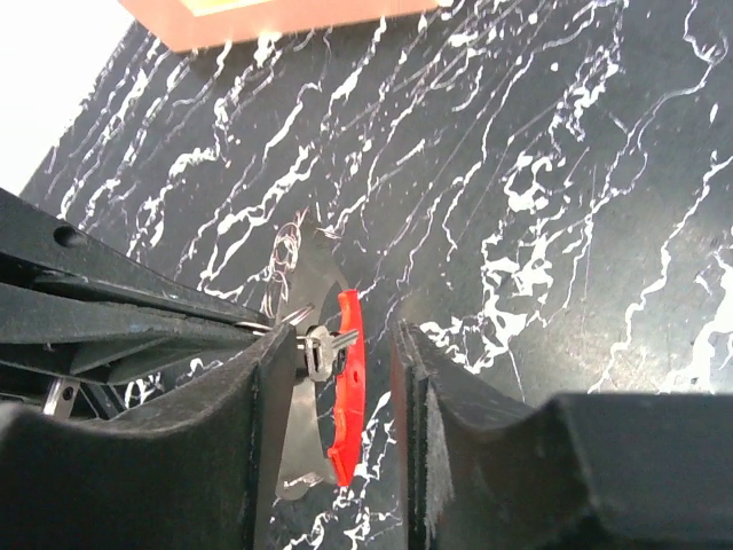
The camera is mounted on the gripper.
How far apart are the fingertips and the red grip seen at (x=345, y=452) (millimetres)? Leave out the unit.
94
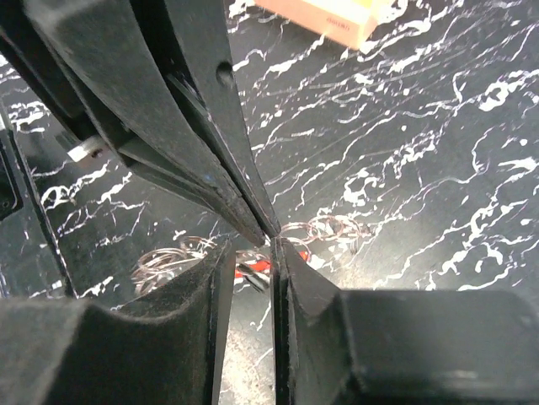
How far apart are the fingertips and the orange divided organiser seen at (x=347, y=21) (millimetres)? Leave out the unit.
347
